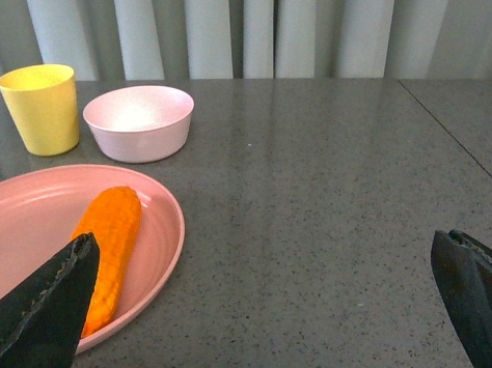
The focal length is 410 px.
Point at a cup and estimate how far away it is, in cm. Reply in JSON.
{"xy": [39, 91], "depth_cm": 40.4}
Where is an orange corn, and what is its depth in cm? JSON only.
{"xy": [111, 217], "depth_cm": 30.5}
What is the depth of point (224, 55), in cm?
64.0
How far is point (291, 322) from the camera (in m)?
0.266
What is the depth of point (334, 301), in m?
0.280
